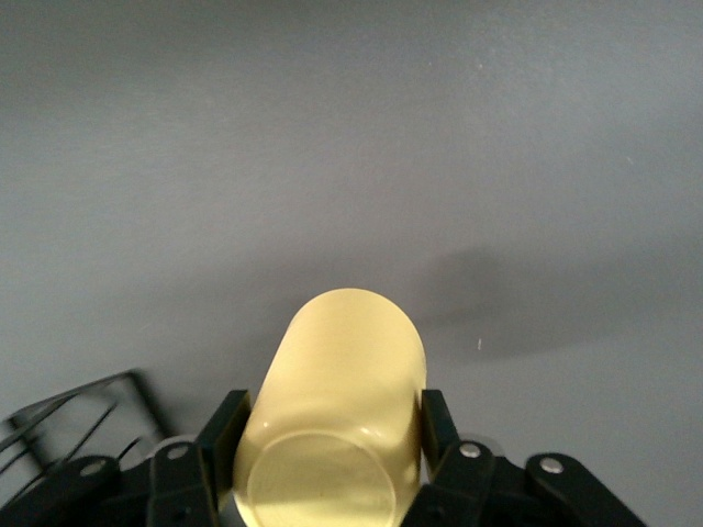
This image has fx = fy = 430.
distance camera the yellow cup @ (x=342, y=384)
Approximately 13.1 centimeters.

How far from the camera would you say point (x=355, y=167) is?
Its depth is about 28.0 centimeters.

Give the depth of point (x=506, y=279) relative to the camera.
Maybe 28.9 centimeters.

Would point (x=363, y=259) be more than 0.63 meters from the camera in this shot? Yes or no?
no

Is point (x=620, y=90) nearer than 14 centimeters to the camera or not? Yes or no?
no

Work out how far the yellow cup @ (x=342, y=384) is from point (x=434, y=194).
Best guess: 17.9 centimeters.

